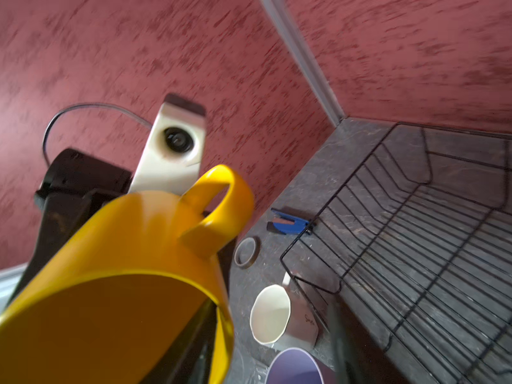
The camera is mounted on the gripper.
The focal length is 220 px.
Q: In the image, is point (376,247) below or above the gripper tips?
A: Point (376,247) appears above the gripper tips in the image.
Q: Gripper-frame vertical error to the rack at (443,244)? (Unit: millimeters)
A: It's 147 millimeters down in the gripper's frame.
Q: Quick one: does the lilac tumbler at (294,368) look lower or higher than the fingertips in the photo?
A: In the photo, the lilac tumbler at (294,368) appears lower than the fingertips.
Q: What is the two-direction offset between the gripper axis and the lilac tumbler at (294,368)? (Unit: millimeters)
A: You'd move 35 millimeters right and 256 millimeters down.
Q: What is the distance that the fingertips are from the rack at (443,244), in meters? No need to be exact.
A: 0.38 meters in a straight line.
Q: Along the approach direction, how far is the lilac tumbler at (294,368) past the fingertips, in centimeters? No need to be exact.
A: Looks like 10 centimeters.
